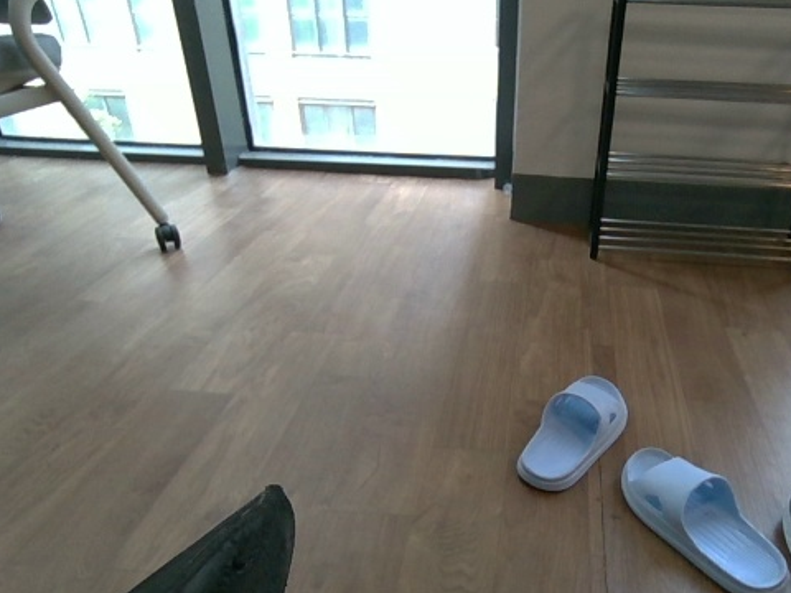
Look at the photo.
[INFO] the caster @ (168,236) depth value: 149.6 cm
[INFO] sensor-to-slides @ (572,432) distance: 85.4 cm
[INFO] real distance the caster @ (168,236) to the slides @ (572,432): 113.2 cm
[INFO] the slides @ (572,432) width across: 9.9 cm
